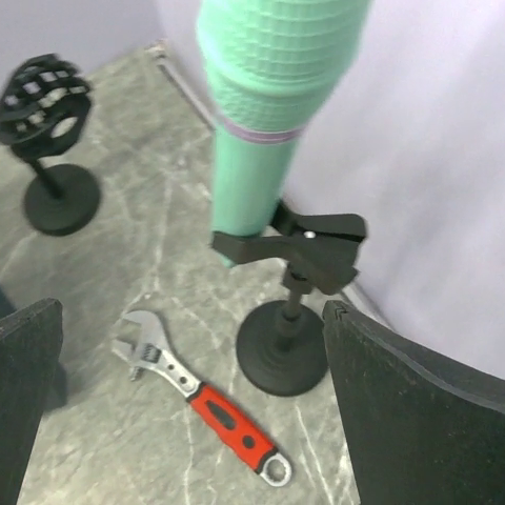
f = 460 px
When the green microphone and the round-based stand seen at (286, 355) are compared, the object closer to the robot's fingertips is the green microphone.
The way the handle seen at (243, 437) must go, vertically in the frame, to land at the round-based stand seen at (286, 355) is up.
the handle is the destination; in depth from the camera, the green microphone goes farther
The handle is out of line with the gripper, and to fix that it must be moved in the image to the left.
